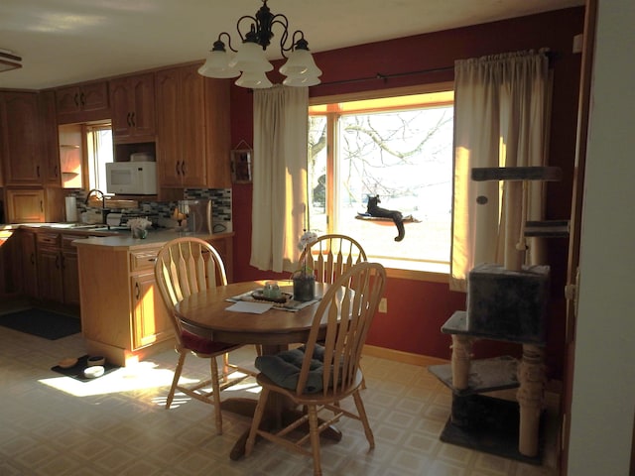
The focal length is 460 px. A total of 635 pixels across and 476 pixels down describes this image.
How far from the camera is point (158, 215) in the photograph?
464 cm

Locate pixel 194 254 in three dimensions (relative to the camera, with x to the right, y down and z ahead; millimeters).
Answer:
(-994, 133, 3740)

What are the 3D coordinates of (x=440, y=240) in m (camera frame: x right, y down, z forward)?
(0.93, 0.02, 3.51)

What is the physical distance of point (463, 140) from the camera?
295 cm

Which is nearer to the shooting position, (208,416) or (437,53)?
(208,416)

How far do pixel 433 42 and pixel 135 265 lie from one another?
2563 mm

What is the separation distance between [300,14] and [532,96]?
1.44 meters

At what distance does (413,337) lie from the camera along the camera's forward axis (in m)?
3.35

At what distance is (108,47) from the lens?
3.42 metres

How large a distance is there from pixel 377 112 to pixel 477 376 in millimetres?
2150

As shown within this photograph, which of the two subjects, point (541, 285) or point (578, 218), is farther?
point (541, 285)

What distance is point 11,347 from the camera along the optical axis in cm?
368

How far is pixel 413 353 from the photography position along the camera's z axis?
132 inches

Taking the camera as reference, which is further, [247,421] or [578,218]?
[247,421]

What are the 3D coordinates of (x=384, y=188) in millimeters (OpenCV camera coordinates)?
(539, -395, 3709)

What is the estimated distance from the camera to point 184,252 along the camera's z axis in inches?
138

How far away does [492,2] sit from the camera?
8.41 feet

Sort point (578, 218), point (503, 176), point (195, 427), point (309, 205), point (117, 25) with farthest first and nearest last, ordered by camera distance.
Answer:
point (309, 205) > point (117, 25) > point (195, 427) > point (503, 176) > point (578, 218)

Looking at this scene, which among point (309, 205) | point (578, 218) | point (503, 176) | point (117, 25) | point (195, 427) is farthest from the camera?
point (309, 205)

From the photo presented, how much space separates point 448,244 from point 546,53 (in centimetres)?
141

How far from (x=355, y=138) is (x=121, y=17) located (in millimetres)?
1872

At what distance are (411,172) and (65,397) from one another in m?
2.83

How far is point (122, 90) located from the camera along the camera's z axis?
4.29m
